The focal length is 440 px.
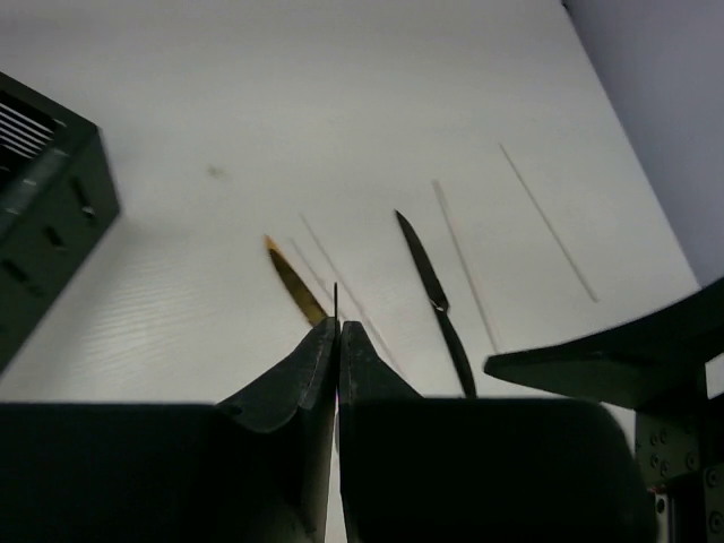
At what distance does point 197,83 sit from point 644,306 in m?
0.602

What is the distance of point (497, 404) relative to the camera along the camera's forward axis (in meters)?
0.033

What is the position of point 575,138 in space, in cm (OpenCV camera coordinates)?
(31.1, -20.0, 62.6)

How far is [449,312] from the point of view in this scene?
0.468 metres

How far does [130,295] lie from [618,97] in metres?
0.772

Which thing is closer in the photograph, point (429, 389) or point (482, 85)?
point (429, 389)

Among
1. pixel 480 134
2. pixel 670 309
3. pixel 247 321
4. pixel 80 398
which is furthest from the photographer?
pixel 480 134

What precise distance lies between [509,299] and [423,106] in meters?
0.254

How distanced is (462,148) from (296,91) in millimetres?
209

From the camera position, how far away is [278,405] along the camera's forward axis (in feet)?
0.250

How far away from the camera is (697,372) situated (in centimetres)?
18.1

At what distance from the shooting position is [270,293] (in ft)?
1.337

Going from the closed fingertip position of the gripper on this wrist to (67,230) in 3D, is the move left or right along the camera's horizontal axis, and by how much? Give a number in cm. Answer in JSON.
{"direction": "left", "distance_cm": 18.8}

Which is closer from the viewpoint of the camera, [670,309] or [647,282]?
[670,309]

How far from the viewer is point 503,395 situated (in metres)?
0.462

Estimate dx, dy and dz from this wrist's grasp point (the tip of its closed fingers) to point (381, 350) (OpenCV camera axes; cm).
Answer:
(2.9, 5.3, 28.0)

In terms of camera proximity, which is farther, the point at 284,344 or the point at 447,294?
the point at 447,294

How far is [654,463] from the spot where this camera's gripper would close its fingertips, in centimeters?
15.2

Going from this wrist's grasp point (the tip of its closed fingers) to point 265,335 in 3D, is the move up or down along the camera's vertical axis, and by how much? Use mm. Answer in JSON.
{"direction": "down", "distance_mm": 34}

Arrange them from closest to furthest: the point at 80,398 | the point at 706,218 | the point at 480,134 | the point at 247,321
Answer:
the point at 80,398 → the point at 247,321 → the point at 480,134 → the point at 706,218

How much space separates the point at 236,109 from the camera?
17.75 inches

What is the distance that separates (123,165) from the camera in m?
0.394

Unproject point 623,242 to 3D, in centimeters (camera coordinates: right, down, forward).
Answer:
(36.3, -4.9, 59.8)

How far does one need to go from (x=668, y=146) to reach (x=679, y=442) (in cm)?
65.5

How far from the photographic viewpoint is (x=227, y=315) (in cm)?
38.9

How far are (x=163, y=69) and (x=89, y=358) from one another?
28.6 centimetres

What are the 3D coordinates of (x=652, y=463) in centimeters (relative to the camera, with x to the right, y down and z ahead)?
(12.7, 8.0, 18.8)
